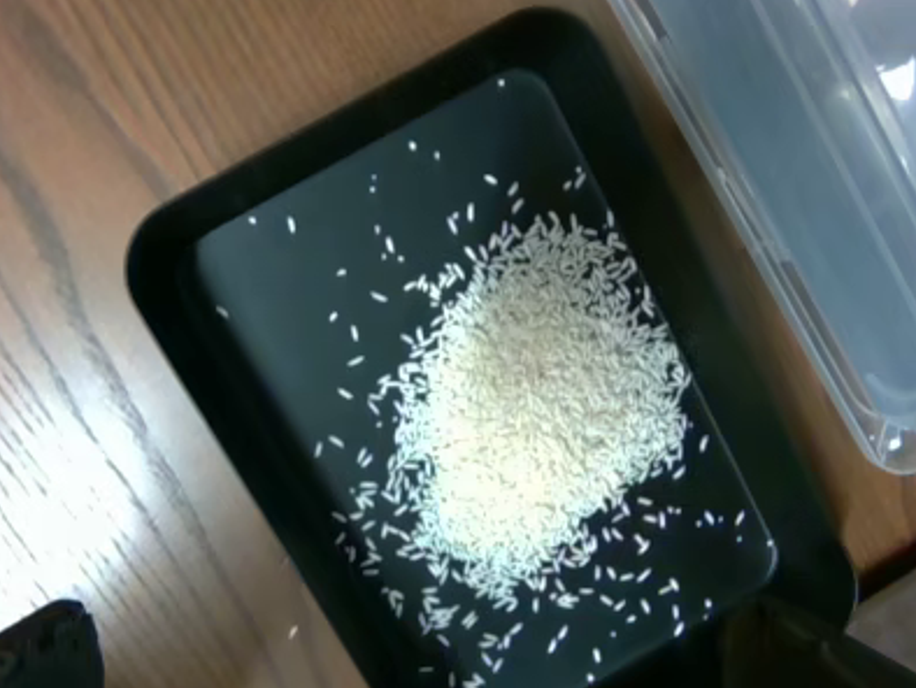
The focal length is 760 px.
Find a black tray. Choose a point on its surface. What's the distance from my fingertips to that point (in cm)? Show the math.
Where the fingertips would meet: pixel (399, 637), depth ≈ 9.5 cm
Black tray: pixel (240, 289), depth ≈ 29.8 cm
Ahead = object depth - fingertip depth = 29.8 - 9.5 = 20.3 cm
Right of the fingertips ≈ -6.5 cm
Down from the fingertips ≈ -6.6 cm
Total distance = sqrt(ahead^2 + right^2 + down^2) = sqrt(20.3^2 + (-6.5)^2 + (-6.6)^2) = 22.3 cm
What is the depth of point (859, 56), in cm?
21.3
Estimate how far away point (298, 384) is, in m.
0.305
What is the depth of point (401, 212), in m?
0.300
